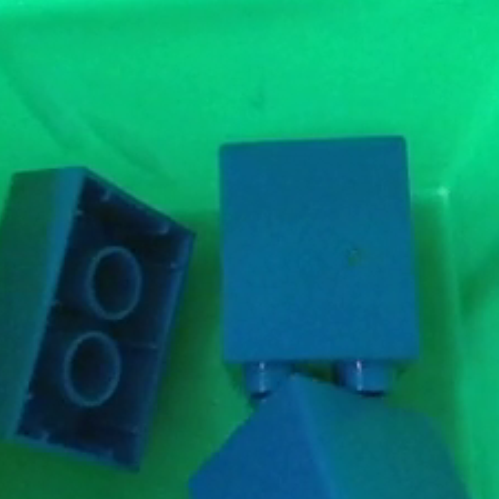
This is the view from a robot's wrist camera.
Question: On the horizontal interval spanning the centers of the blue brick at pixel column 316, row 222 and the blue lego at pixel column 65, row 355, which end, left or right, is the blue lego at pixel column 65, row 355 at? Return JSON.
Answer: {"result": "left"}

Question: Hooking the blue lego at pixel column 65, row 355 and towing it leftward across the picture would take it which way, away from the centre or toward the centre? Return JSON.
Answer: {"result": "away from the centre"}

